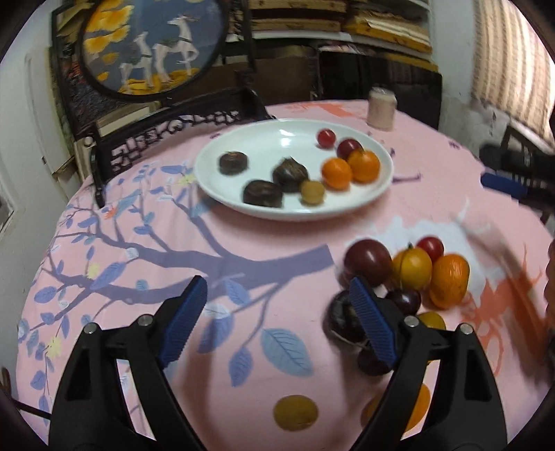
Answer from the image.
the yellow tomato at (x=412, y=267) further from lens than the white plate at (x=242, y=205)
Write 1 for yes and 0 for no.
0
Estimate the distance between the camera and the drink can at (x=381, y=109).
0.377 metres.
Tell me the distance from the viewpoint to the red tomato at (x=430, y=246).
0.150 metres.
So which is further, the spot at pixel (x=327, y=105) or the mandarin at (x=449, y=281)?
The spot at pixel (x=327, y=105).
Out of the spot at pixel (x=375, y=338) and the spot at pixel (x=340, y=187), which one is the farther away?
The spot at pixel (x=340, y=187).
